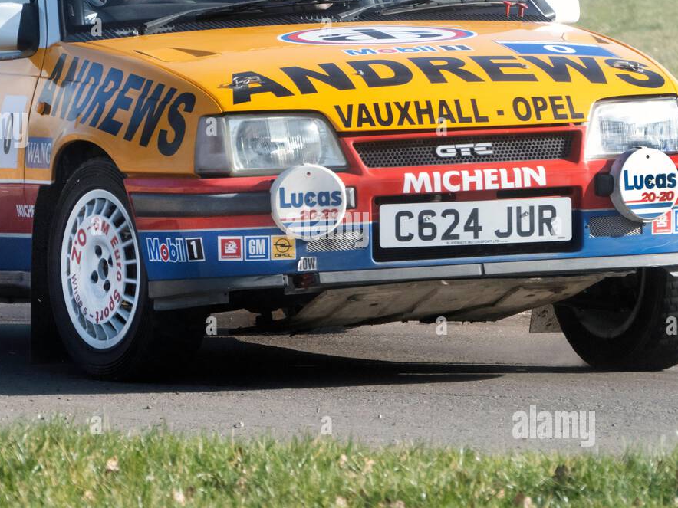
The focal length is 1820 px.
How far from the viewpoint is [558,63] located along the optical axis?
6790 millimetres

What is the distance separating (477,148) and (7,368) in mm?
2512

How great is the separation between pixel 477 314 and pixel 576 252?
1.78 feet

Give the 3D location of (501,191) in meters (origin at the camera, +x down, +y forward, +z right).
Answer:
(-0.22, 6.51, 0.58)

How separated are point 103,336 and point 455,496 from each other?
262 centimetres

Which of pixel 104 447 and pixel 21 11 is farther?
pixel 21 11

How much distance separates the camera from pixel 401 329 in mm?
9454

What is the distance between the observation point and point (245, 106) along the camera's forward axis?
6364mm

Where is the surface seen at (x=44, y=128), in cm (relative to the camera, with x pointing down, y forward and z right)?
(-50, 716, -116)

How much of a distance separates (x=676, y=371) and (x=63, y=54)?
2826 mm

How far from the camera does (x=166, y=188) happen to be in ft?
21.2

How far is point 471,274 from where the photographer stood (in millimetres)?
6530

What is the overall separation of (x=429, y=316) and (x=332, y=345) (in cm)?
185

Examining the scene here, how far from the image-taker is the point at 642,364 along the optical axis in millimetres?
7490

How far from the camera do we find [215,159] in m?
6.36

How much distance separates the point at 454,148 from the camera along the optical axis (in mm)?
6458

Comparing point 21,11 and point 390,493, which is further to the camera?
point 21,11

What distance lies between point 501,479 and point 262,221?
177 cm

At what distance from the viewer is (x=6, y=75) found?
7.48m

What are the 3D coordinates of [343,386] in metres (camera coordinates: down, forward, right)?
(0.52, 7.12, 0.02)

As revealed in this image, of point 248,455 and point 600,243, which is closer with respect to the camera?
point 248,455
